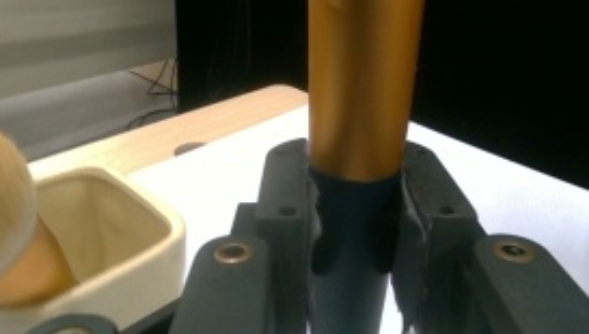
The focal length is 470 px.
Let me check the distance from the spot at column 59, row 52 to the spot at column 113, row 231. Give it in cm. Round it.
approximately 142 cm
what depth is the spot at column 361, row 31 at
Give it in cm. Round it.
approximately 7 cm
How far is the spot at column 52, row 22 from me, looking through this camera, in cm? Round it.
approximately 139 cm
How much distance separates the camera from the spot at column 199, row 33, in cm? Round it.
approximately 139 cm
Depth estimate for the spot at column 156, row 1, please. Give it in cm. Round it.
approximately 166 cm
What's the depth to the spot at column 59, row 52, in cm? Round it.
approximately 145 cm
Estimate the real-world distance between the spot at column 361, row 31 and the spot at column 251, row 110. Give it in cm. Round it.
approximately 55 cm
